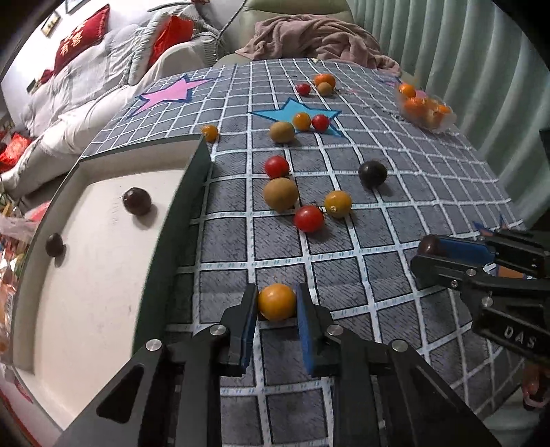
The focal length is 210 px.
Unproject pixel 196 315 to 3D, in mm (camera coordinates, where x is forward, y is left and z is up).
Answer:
(126, 53, -53)

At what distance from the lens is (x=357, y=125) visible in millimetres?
247

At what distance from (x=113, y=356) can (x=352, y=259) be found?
194 millimetres

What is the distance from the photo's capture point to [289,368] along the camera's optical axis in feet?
0.359

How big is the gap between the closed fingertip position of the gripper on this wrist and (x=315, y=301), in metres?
0.026

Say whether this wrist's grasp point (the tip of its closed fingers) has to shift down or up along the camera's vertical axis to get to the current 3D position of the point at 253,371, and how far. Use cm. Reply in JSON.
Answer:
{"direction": "down", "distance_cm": 4.7}

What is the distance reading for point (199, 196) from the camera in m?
0.177

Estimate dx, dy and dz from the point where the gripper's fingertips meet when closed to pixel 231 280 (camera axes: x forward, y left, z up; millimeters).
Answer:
(8, 31, 4)

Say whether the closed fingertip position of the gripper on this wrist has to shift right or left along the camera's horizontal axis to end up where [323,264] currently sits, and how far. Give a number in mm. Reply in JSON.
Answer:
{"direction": "right", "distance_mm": 33}

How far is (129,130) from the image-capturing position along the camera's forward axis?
268mm

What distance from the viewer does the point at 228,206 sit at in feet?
0.559

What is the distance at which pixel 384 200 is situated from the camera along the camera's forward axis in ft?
0.581

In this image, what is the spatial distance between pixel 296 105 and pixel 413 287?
0.932 feet

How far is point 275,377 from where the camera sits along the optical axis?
107 millimetres

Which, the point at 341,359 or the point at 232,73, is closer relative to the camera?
the point at 341,359

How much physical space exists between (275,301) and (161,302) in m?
0.073

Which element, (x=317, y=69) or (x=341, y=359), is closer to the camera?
(x=341, y=359)

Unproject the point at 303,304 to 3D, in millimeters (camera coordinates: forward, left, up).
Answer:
(99, -13, -34)

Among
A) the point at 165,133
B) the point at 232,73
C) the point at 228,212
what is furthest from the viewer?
the point at 232,73

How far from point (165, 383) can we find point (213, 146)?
228 millimetres

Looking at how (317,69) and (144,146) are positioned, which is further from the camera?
(317,69)

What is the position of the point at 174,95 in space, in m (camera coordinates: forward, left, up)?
(0.335, 0.215, 0.292)

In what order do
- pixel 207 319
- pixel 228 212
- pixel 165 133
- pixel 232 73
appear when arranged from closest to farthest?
pixel 207 319 < pixel 228 212 < pixel 165 133 < pixel 232 73

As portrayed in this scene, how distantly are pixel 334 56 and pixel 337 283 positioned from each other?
962 millimetres

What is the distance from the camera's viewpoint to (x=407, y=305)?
12.6 cm

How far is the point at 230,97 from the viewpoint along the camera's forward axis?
29.9cm

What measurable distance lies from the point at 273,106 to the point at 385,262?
261mm
